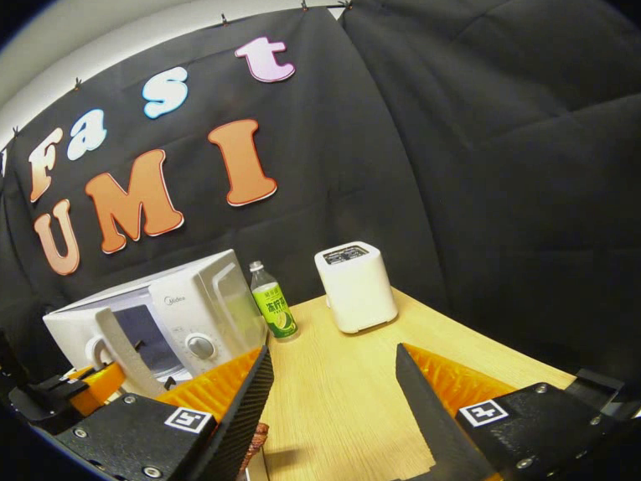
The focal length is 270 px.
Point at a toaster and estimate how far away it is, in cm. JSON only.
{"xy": [357, 285], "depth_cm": 48.1}
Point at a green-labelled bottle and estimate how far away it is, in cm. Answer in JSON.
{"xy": [276, 303], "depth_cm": 55.2}
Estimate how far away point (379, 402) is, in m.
0.281
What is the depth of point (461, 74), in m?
0.557
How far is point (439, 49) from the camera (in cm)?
57.6
